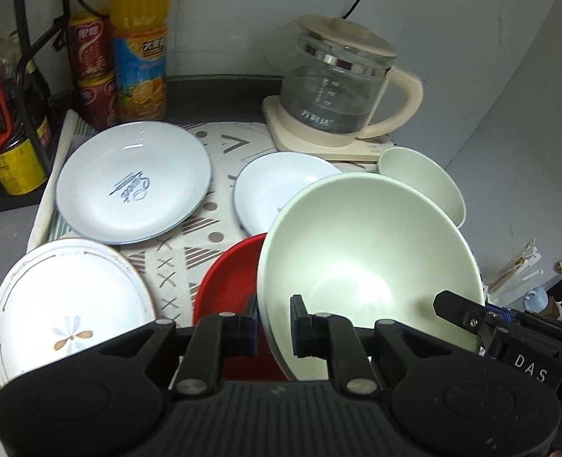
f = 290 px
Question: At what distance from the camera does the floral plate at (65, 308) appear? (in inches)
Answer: 9.0

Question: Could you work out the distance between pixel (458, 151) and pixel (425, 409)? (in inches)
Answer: 44.5

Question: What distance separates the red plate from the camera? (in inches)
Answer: 9.7

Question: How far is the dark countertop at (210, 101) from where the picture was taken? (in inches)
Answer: 18.0

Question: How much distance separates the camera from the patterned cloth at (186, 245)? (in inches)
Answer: 12.3

